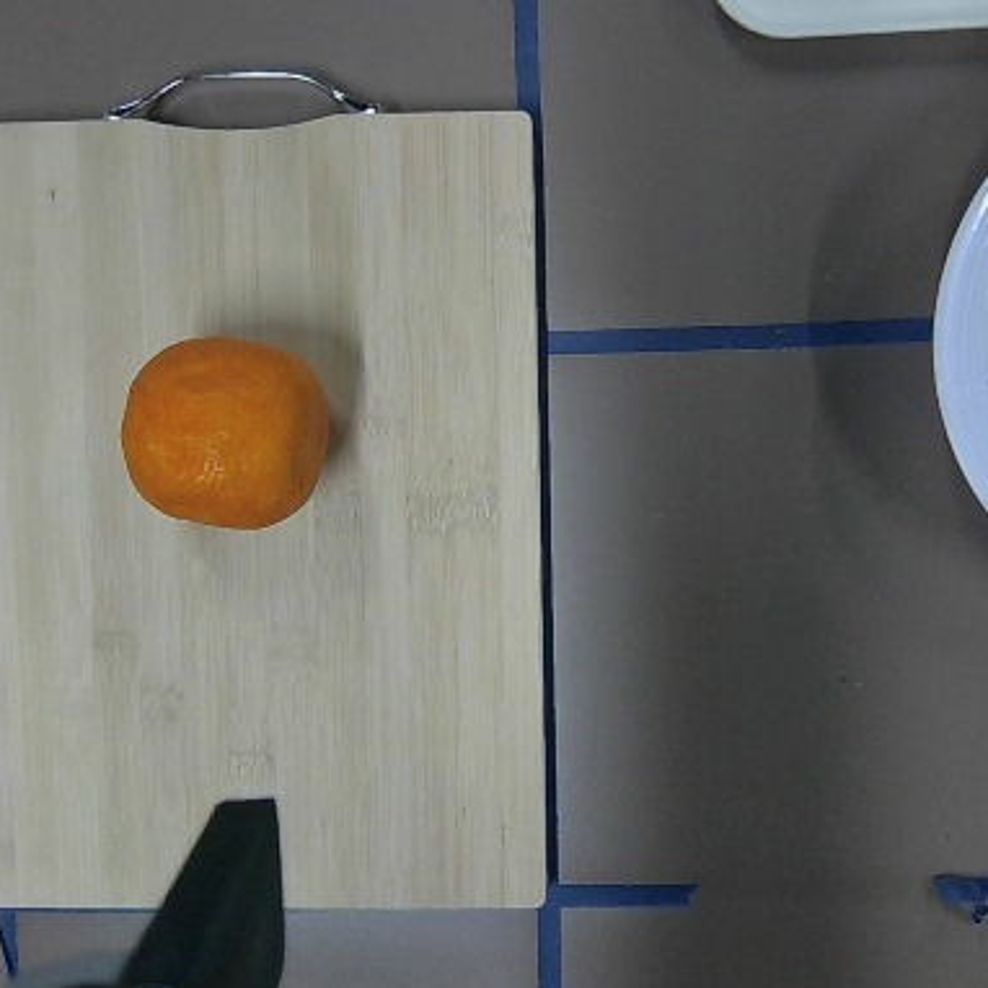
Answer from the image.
Prompt: Along the gripper's forward direction, how far do the fingertips have left to the orange @ <228, 412>? Give it in millimetres. Answer in JSON.
Response: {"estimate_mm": 271}

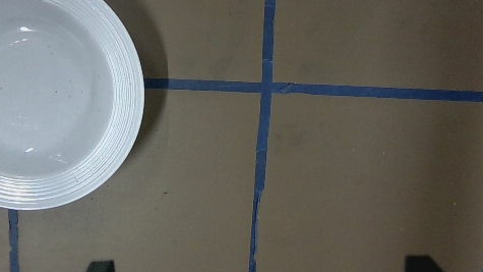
Prompt: Along the gripper's forward direction, how far do the fingertips have left to the plate @ <19, 74>? Give it in millimetres. Answer in JSON.
Response: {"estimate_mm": 292}

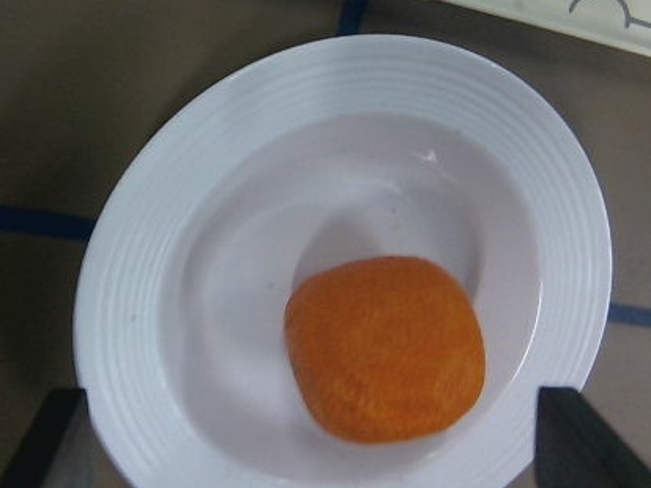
Prompt: Along the gripper's forward direction, how far do the fingertips have left to the plate @ <341, 150>? Give it in millimetres. Answer in JSON.
Response: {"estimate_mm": 134}

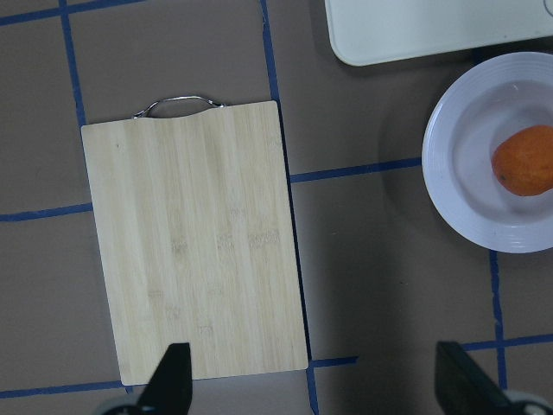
Prompt: Along the gripper's forward direction, how far do the fingertips have left to the fruit @ <523, 159>? Give it in millimetres. Answer in JSON.
Response: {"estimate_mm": 267}

